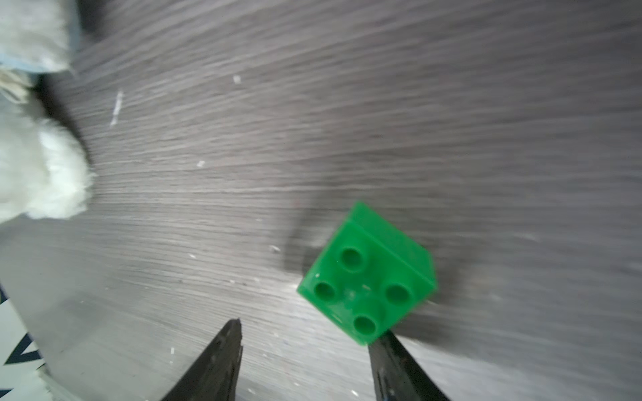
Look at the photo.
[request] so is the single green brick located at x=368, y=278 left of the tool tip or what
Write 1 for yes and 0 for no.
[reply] 0
